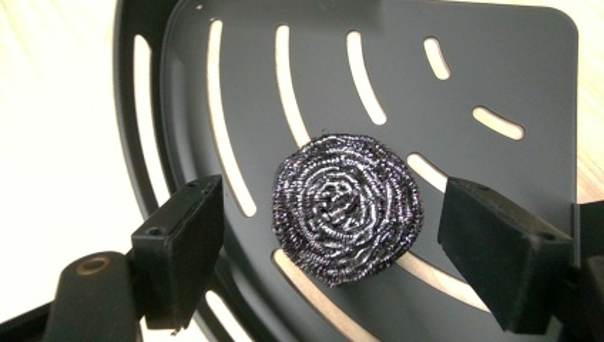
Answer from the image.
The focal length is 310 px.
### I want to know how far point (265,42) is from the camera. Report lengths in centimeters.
17.6 centimeters

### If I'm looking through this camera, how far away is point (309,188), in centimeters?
11.7 centimeters

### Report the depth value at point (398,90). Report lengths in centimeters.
16.1 centimeters

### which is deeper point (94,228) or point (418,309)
point (94,228)

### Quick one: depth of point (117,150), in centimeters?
17.4 centimeters

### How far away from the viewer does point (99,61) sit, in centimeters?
18.9 centimeters

